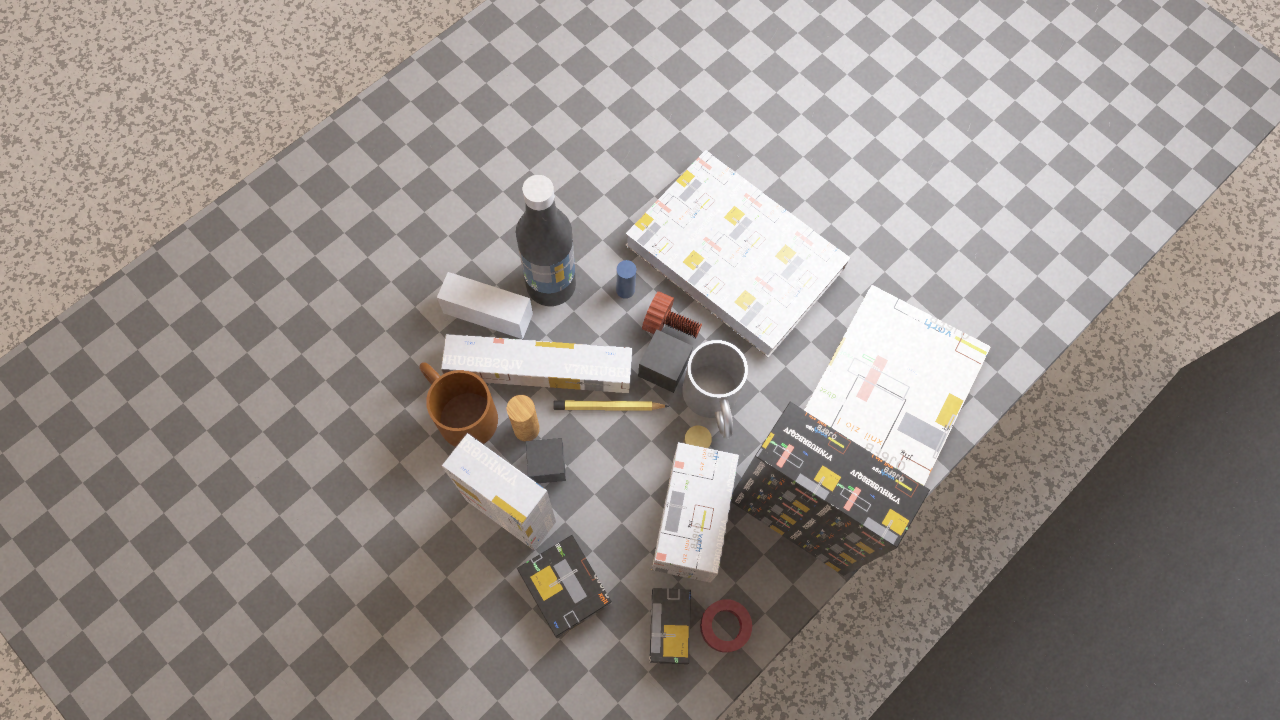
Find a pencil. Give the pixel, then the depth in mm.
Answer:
(607,405), 1114 mm

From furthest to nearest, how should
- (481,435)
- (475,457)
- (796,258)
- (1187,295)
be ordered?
(1187,295), (796,258), (481,435), (475,457)

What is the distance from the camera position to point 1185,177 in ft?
4.092

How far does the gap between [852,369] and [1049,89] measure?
492mm

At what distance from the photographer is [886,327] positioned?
1152mm

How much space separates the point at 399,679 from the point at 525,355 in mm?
368

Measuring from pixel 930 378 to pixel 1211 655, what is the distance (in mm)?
405

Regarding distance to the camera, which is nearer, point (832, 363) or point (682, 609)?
point (682, 609)

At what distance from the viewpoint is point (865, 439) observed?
1.107 meters

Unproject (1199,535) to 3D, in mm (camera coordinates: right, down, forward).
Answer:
(624, 196, 1091)

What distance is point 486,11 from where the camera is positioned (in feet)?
4.255

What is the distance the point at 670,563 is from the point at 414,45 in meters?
1.496

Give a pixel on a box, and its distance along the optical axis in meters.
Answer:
(501, 491), 0.914 meters

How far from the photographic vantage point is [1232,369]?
5.142 feet

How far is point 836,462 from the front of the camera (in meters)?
0.894

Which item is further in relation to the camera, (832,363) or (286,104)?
(286,104)

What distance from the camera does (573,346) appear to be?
110.6cm

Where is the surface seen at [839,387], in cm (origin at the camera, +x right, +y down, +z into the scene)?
(23.0, 3.2, 112.6)

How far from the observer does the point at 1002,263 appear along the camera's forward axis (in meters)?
1.200
